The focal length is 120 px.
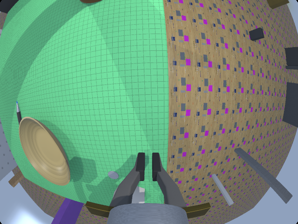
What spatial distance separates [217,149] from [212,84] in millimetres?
753

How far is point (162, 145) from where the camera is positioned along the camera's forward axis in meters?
0.176

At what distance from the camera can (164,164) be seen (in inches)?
7.32

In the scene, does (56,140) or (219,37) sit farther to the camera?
(219,37)

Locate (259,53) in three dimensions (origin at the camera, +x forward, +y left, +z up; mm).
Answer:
(843, -1433, 754)

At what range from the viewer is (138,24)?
0.130 metres

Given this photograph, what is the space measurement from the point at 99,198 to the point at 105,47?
0.325 meters

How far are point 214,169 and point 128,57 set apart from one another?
1623 mm

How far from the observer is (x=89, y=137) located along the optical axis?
171 mm

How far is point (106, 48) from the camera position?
0.454 feet

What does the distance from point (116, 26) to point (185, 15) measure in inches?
43.29

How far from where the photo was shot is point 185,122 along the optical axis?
3.405 feet

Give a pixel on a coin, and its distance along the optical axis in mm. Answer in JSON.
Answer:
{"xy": [113, 175], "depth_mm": 189}

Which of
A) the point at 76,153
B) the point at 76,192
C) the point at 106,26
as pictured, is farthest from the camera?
the point at 76,192

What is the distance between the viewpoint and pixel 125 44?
0.453 ft

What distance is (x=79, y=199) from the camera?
22.2 cm

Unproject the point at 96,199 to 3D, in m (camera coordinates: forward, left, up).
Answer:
(0.218, 0.138, -0.229)

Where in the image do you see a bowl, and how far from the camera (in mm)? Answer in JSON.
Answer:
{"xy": [44, 151], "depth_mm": 177}

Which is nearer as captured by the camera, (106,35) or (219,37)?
(106,35)
